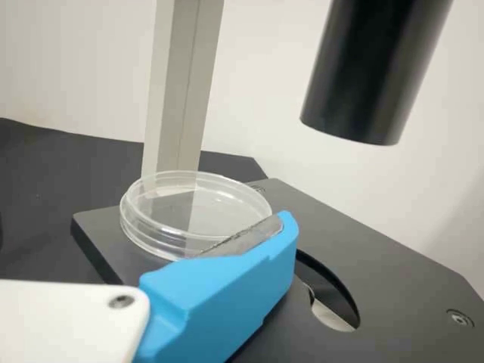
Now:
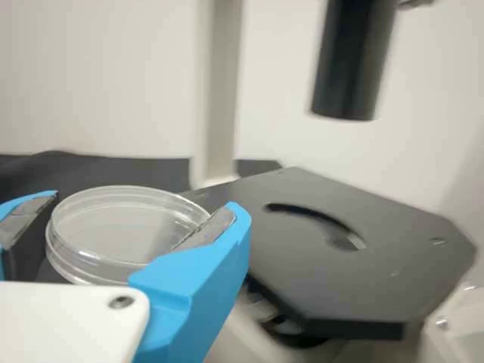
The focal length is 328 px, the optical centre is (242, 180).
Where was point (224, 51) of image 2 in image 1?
[190, 10]
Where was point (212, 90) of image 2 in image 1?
[170, 64]
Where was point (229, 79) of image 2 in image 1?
[195, 51]
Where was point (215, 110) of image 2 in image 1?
[173, 92]
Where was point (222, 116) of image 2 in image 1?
[182, 101]
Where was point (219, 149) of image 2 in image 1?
[175, 144]
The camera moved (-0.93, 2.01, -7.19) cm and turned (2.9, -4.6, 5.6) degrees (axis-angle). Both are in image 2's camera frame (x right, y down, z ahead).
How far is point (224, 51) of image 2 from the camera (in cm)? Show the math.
In image 1: (190, 10)
Lens distortion: small
Corrected for the turn = (190, 10) rotated by (-2.9, 4.6, -5.6) degrees = (203, 37)
Parallax in x = 203 - 224 = -21 px
Pixels from centre = 203 - 242 = -39 px
Depth = (focal length · move right - pixels from centre · move ahead) / parallax = (328 · (-0.93) - (-39) · (-7.19)) / (-21) = (-305.04 - 280.41) / (-21) = -585.45 / (-21) = 27.9 cm
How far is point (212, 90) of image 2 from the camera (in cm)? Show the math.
In image 1: (170, 64)
Lens distortion: small
Corrected for the turn = (170, 64) rotated by (-2.9, 4.6, -5.6) degrees = (188, 90)
Parallax in x = 188 - 212 = -24 px
Pixels from centre = 188 - 242 = -54 px
Depth = (focal length · move right - pixels from centre · move ahead) / parallax = (328 · (-0.93) - (-54) · (-7.19)) / (-24) = (-305.04 - 388.26) / (-24) = -693.3 / (-24) = 28.9 cm
